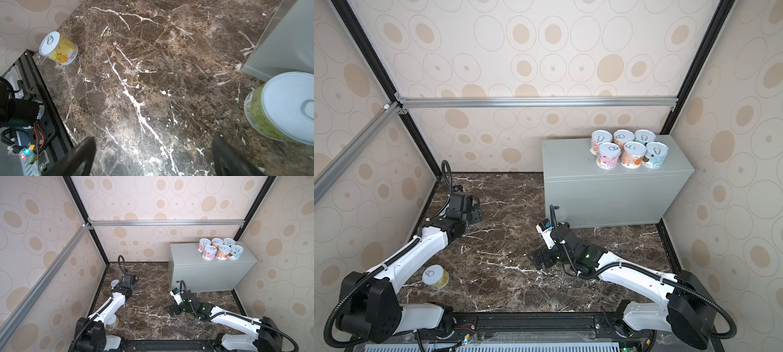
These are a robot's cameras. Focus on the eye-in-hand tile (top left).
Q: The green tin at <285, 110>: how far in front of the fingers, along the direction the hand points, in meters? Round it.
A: 0.04 m.
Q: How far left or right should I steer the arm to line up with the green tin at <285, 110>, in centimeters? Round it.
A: Right by 15 cm.
